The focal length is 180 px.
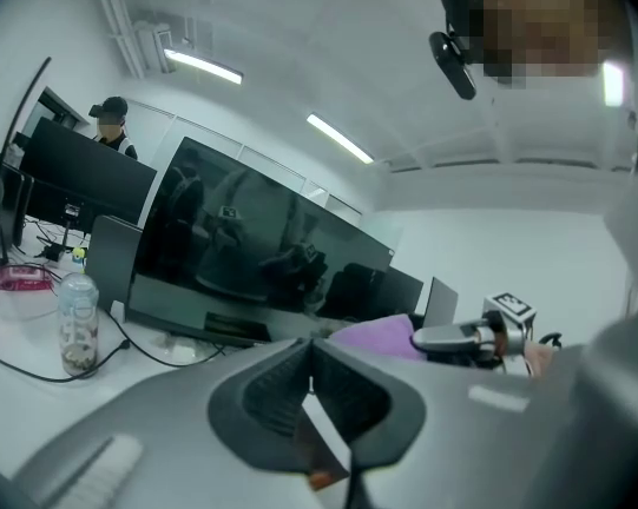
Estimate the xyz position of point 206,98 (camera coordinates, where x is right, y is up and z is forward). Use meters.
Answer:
(-1.786, 2.561, 2.001)

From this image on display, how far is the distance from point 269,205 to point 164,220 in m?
0.202

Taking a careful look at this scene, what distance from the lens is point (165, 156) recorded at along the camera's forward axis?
1913mm

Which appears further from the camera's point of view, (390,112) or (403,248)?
(403,248)

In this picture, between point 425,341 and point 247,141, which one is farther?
point 247,141

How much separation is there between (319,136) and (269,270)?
3533 millimetres

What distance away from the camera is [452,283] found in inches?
88.87

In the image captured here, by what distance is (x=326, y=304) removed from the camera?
462 millimetres

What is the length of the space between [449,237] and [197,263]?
10.560ft

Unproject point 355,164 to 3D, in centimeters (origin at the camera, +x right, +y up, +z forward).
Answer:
(79.3, 191.7, 351.6)

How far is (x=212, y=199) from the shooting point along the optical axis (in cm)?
28.8

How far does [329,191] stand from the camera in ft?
10.918

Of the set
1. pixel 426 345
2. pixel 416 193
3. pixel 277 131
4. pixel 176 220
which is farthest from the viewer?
pixel 416 193

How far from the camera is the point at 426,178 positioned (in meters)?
3.193

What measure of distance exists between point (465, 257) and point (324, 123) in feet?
9.145

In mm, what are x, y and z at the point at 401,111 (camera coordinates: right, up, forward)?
(1294, 2185, 2163)

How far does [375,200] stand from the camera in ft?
12.825

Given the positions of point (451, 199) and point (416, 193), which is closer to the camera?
point (451, 199)

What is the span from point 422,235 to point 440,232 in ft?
1.009

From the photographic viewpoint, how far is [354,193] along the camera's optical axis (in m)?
3.600

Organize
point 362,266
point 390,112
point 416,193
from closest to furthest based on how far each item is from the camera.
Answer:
point 362,266
point 390,112
point 416,193

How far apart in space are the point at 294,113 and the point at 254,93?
805 millimetres

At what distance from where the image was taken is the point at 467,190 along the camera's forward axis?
8.128ft
